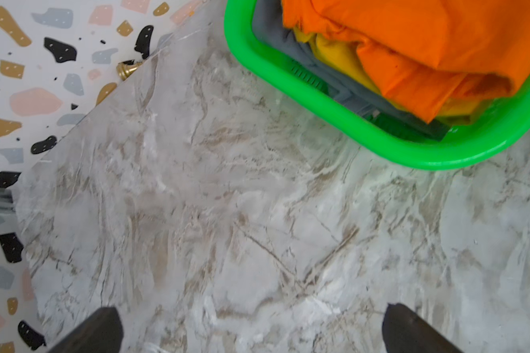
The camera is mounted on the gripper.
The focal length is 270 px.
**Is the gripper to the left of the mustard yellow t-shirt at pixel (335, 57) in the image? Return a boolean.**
True

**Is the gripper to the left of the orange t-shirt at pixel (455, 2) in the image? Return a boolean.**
True

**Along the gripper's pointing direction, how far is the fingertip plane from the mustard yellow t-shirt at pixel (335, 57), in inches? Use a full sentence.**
Depth-wise, along the approach, the mustard yellow t-shirt at pixel (335, 57) lies in front of the fingers by 8 in.

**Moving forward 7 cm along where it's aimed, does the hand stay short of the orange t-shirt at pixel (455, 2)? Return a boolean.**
True

